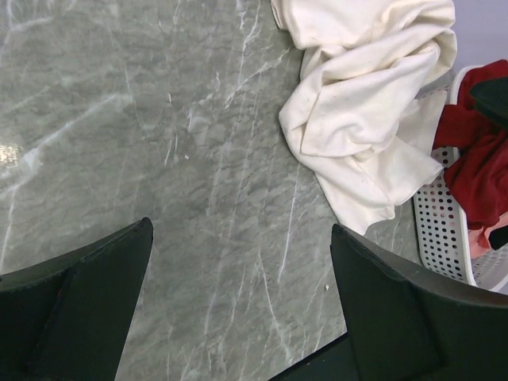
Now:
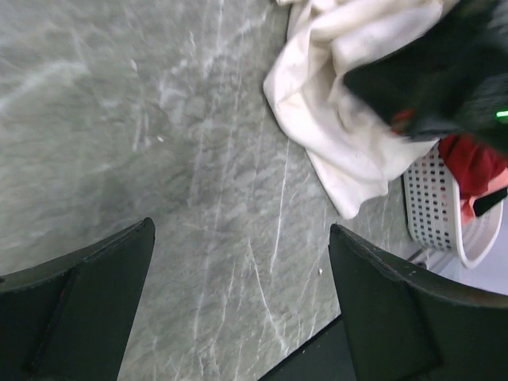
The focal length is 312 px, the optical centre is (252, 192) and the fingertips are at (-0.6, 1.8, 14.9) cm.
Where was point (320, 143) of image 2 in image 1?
[328, 167]
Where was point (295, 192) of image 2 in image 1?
[304, 211]
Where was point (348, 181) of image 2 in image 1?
[355, 204]
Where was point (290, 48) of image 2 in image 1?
[304, 85]
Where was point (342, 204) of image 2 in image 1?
[349, 224]
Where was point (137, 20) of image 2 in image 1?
[175, 63]
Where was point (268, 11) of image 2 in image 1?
[284, 55]
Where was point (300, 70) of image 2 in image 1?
[313, 104]
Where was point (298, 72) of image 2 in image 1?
[310, 105]
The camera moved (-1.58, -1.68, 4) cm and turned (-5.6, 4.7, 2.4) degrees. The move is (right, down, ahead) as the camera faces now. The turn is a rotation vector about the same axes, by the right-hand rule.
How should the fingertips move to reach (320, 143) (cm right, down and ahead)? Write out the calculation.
Match in image 1: (328, 167)
Lens distortion: small
With the camera's turn undone = (328, 167) rotated by (5.6, -4.7, -2.4) degrees = (300, 134)
Disparity in x = 300 − 320 = -20 px
Pixels from centre = 300 − 252 = 48 px
Depth = (focal length × move right − pixels from centre × move ahead) ÷ disparity = (312 × (-1.58) − 48 × 4) ÷ (-20) = (-492.96 − 192) ÷ (-20) = -684.96 ÷ (-20) = 34.2 cm
Right of the camera = (x − centre x) × depth ÷ focal length = (320 − 252) × 34.2 ÷ 312 = 7.5 cm
Down from the camera = (y − centre y) × depth ÷ focal length = (143 − 192) × 34.2 ÷ 312 = -5.4 cm
From the fingertips = (right, down, depth) − fingertips = (7.5, -5.4, 34.2) − (-0.6, 1.8, 14.9) = (8.1, -7.2, 19.3) cm
Between the fingers? no
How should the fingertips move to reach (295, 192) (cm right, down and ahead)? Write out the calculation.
Match in image 1: (304, 211)
Lens distortion: small
With the camera's turn undone = (304, 211) rotated by (5.6, -4.7, -2.4) degrees = (278, 179)
Disparity in x = 278 − 295 = -17 px
Pixels from centre = 278 − 252 = 26 px
Depth = (focal length × move right − pixels from centre × move ahead) ÷ disparity = (312 × (-1.58) − 26 × 4) ÷ (-17) = (-492.96 − 104) ÷ (-17) = -596.96 ÷ (-17) = 35.1 cm
Right of the camera = (x − centre x) × depth ÷ focal length = (295 − 252) × 35.1 ÷ 312 = 4.8 cm
Down from the camera = (y − centre y) × depth ÷ focal length = (192 − 192) × 35.1 ÷ 312 = 0.0 cm
From the fingertips = (right, down, depth) − fingertips = (4.8, 0.0, 35.1) − (-0.6, 1.8, 14.9) = (5.4, -1.8, 20.2) cm
Between the fingers? no
